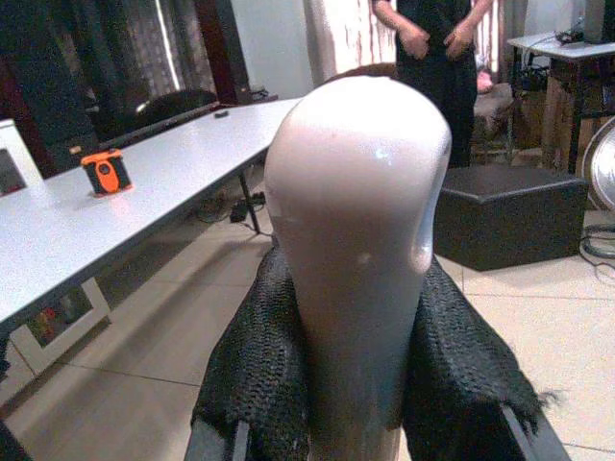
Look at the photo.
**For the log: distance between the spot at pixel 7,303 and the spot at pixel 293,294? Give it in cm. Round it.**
Close to 55 centimeters.

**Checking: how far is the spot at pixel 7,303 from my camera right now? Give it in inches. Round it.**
It's roughly 18 inches from the lens.

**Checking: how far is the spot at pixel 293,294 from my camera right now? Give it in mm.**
Around 66 millimeters.

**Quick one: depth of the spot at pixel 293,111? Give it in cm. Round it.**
It's about 7 centimeters away.

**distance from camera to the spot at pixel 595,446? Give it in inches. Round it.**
31 inches or so.

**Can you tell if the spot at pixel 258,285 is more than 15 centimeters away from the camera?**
No

